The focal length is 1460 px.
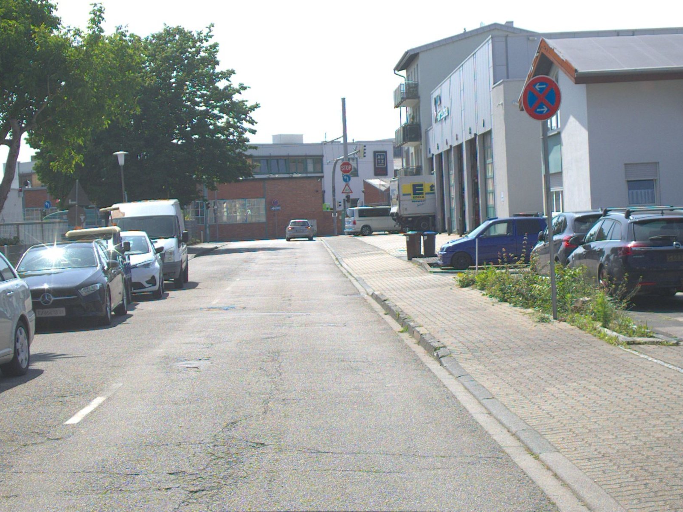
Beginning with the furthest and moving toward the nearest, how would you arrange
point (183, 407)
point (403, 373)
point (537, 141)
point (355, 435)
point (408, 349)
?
point (537, 141)
point (408, 349)
point (403, 373)
point (183, 407)
point (355, 435)

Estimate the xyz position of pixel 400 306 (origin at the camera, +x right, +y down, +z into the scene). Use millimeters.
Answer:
(996, 863, 24937)

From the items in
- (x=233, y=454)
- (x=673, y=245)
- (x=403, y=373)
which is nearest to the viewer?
(x=233, y=454)

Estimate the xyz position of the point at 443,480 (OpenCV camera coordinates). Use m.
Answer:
(0.61, 1.34, 8.80)

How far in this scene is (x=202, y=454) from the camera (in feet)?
32.0

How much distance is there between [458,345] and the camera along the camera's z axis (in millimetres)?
16688

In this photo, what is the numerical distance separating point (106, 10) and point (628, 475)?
121ft

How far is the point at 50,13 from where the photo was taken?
146 ft

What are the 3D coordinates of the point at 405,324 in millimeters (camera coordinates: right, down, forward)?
(940, 1002, 21433)

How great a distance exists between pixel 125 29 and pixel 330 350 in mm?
29301

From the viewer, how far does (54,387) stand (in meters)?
14.4

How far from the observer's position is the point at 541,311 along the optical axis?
20419 millimetres

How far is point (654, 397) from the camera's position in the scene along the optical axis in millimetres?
11785

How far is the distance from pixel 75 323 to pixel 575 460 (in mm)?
16200

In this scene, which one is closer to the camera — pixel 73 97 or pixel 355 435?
pixel 355 435

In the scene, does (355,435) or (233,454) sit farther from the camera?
(355,435)

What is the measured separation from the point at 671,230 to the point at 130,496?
14.7m

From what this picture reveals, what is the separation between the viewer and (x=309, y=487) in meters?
8.57

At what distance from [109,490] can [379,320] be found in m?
14.2

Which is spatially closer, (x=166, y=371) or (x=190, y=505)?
(x=190, y=505)

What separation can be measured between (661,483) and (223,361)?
28.3 feet

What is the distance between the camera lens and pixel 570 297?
2009 centimetres

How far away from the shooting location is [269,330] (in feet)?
67.6
